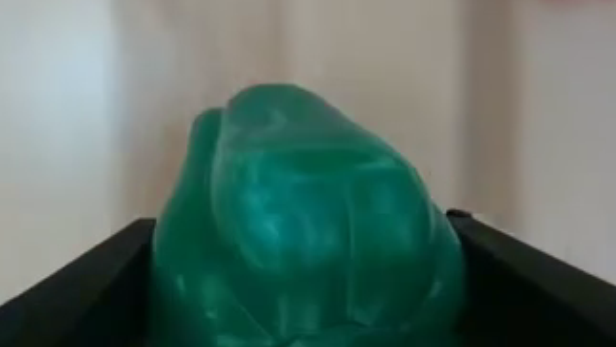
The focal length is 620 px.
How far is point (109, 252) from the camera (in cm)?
9.0
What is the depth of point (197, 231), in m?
0.085
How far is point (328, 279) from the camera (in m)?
0.077
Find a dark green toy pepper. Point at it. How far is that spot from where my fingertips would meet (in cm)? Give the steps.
Where the fingertips would meet: at (296, 244), depth ≈ 11.0 cm
Dark green toy pepper: at (304, 265), depth ≈ 7.7 cm
Forward = object depth - fingertip depth = 7.7 - 11.0 = -3.3 cm
Right of the fingertips ≈ -0.2 cm
Down from the fingertips ≈ -0.3 cm
Straight-line distance = sqrt(forward^2 + right^2 + down^2) = sqrt((-3.3)^2 + (-0.2)^2 + (-0.3)^2) = 3.3 cm
